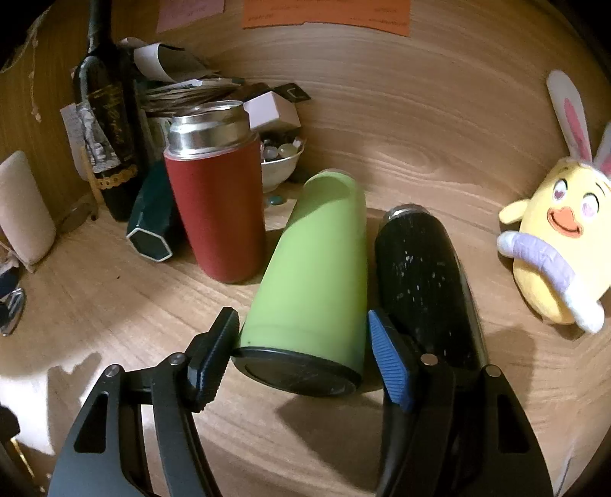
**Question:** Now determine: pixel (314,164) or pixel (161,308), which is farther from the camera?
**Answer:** pixel (314,164)

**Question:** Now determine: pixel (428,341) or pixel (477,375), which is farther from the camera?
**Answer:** pixel (428,341)

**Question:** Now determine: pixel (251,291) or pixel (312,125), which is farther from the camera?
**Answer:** pixel (312,125)

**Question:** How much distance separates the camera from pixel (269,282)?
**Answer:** 11.9 cm

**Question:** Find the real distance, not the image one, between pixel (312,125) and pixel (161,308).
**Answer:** 26.7 cm

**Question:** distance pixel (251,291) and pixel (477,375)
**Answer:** 16.0 cm

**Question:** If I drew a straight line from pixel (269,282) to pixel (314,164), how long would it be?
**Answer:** 23.4 cm

